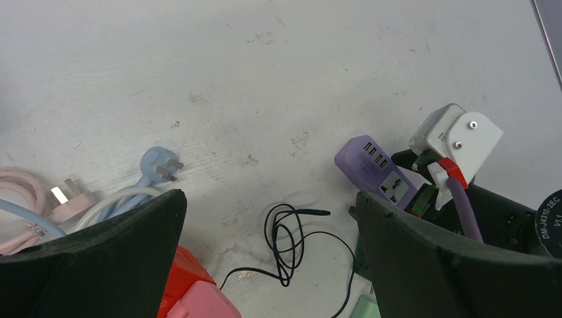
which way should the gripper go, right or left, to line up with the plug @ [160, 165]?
left

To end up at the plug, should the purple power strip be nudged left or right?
left

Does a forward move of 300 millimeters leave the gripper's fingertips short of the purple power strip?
no

